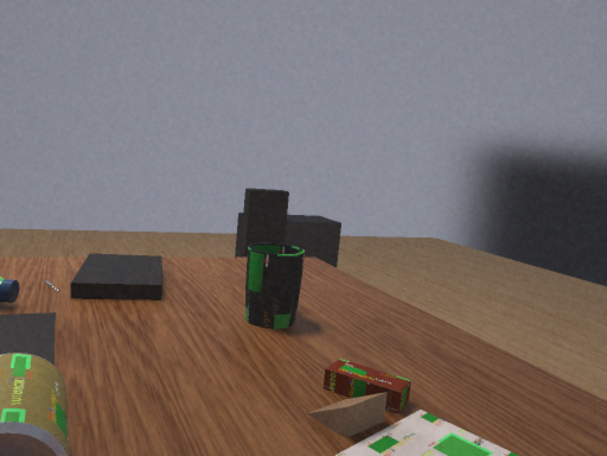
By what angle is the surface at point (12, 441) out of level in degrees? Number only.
90
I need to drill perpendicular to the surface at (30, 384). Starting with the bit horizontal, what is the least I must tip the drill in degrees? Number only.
69
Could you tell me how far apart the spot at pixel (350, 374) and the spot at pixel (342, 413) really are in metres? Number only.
0.08
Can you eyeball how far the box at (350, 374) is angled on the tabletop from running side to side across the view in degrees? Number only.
29
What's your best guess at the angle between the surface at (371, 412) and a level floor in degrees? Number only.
90
